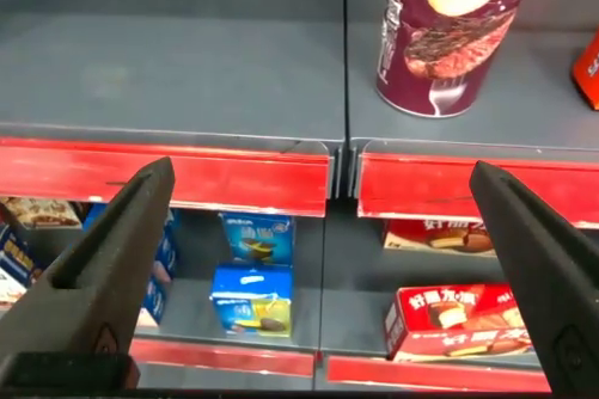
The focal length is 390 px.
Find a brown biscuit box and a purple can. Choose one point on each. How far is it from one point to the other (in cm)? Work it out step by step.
Brown biscuit box: pixel (448, 321), depth: about 42.5 cm
Purple can: pixel (451, 5), depth: about 19.1 cm
Difference across the image: about 25.6 cm
Depth difference = 42.5 - 19.1 = 23.4 cm
Total distance = sqrt(difference across the image^2 + depth difference^2) = sqrt(25.6^2 + 23.4^2) = 34.7 cm
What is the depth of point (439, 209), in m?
0.238
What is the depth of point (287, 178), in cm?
23.7
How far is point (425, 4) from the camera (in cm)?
19.6
